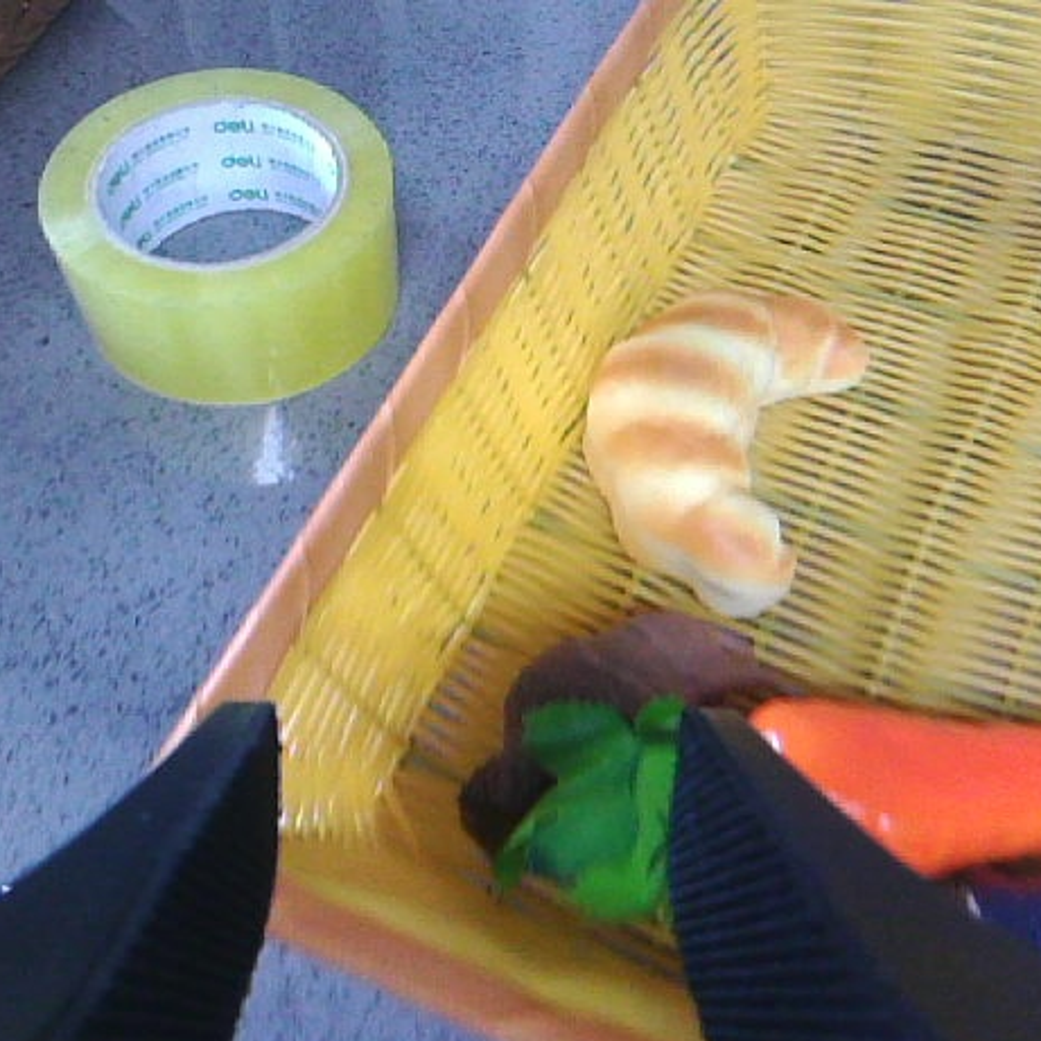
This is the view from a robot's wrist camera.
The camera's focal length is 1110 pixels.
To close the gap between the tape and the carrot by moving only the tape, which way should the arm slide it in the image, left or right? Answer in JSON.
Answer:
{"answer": "right"}
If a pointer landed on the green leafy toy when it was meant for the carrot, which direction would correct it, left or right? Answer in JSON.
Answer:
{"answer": "right"}
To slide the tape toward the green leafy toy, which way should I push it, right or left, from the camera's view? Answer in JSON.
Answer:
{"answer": "right"}
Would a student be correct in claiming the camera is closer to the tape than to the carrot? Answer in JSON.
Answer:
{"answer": "no"}
